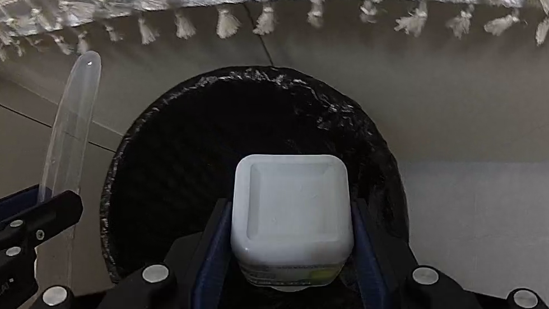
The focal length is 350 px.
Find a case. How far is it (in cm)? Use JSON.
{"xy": [70, 128], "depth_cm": 18.7}
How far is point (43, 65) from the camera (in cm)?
36.3
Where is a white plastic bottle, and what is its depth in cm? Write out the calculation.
Pixel: (290, 207)
Opposite edges: (231, 222), (352, 223)
Span in the image = √((352 - 231)² + (223 - 222)²) = 121 px
Actual span ≈ 3.9 cm
Depth = focal length × actual span / span in the image = 350 × 3.9 / 121 = 11.3 cm
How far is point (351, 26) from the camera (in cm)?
24.9
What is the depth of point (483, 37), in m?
0.235
